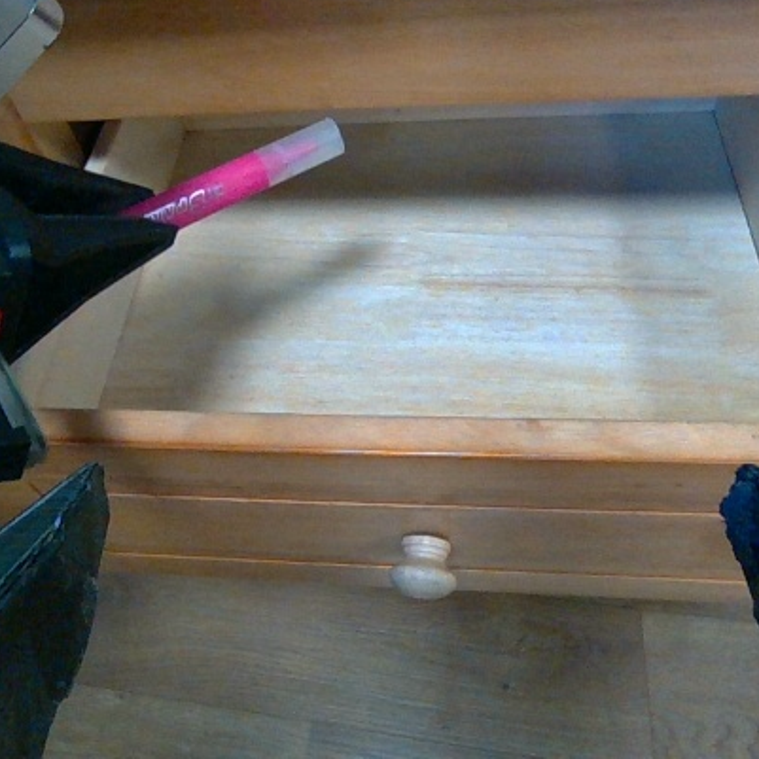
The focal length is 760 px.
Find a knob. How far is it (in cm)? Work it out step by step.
Position in the image: (424, 566)
Opposite edges: (423, 532), (423, 599)
Size in the image = 599 − 532 = 67 px
True size ≈ 2.3 cm
Distance = focal length × true size ÷ size in the image = 760 × 2.3 ÷ 67 = 26.1 cm
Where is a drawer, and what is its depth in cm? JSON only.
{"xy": [493, 315], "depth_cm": 38.5}
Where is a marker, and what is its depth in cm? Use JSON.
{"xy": [237, 176], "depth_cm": 29.5}
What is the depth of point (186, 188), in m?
0.289
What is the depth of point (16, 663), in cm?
7.8
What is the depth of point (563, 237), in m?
0.409
